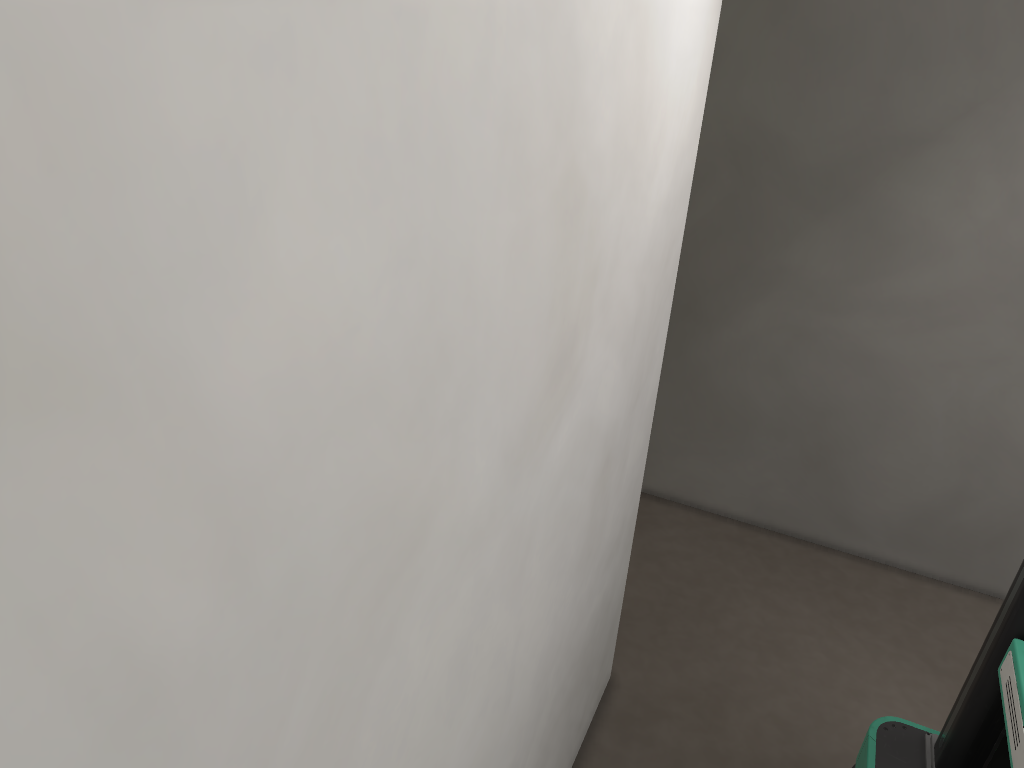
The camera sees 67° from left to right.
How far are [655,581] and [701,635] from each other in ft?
0.749

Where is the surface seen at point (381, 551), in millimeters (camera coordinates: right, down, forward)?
(-101, 130, 602)

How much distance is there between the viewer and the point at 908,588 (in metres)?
2.370

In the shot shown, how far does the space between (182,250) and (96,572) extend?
148 mm

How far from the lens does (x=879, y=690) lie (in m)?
2.022

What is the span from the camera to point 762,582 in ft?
7.734

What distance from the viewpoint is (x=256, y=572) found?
17.97 inches

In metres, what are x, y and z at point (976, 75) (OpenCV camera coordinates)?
(1.097, -0.728, 1.835)

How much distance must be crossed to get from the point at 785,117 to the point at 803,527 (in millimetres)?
1283

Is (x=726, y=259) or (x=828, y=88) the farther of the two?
(x=726, y=259)

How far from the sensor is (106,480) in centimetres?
33.7

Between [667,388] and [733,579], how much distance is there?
24.55 inches

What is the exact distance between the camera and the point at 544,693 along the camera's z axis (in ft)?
4.262

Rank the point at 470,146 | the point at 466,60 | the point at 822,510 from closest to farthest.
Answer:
1. the point at 466,60
2. the point at 470,146
3. the point at 822,510

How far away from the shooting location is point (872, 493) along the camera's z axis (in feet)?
7.802

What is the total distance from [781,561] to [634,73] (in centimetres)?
192.6

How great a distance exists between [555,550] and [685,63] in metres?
0.733

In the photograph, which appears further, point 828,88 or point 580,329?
point 828,88

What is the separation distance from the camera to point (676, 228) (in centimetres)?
137.0

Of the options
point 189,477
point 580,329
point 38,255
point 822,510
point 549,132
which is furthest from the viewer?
point 822,510

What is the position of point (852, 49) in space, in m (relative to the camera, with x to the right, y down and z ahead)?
(0.839, -0.825, 1.916)

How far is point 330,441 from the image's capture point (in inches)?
19.53

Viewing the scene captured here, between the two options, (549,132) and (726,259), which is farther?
(726,259)
